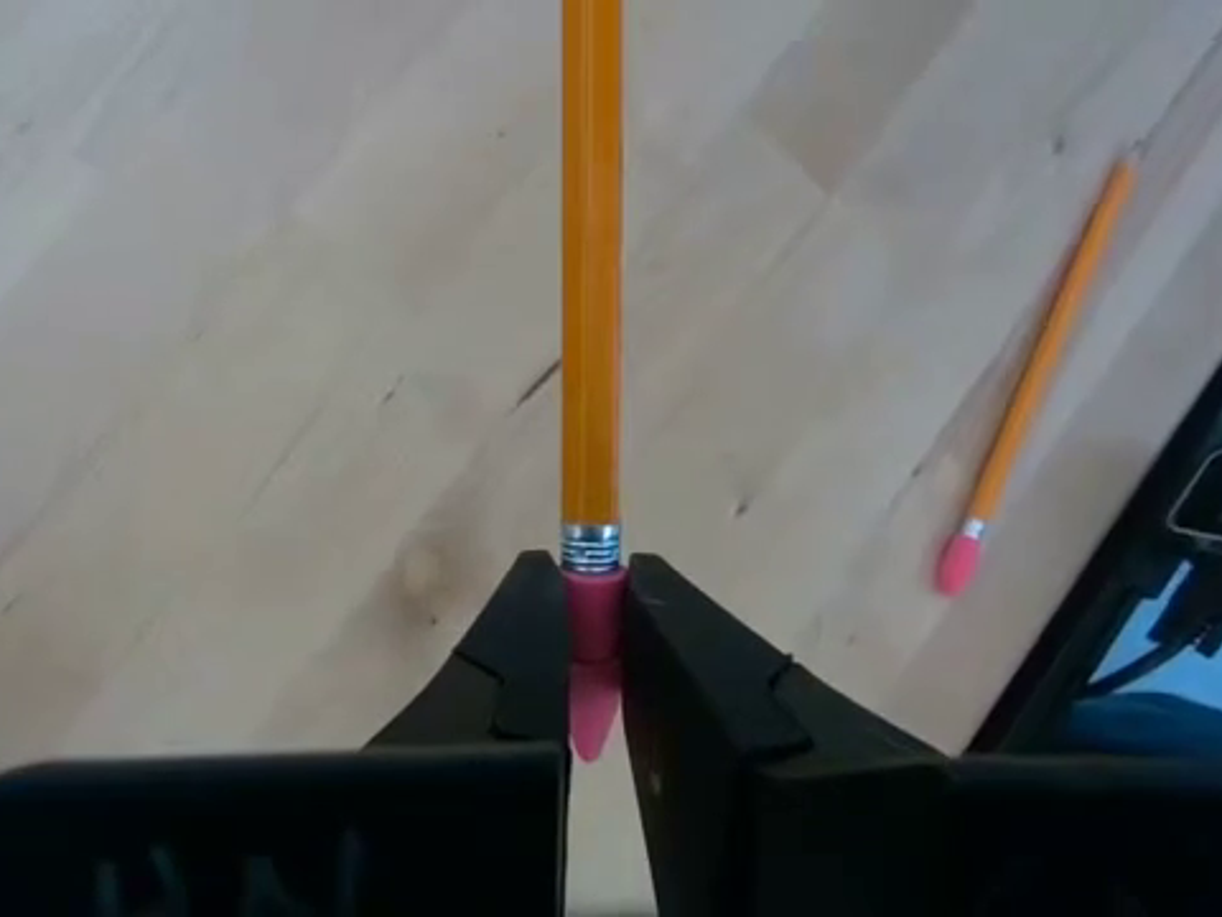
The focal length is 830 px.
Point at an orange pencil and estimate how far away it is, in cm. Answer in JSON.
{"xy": [961, 559], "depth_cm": 31.9}
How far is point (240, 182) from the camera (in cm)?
26.0
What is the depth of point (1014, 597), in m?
0.334
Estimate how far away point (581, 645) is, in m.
0.100
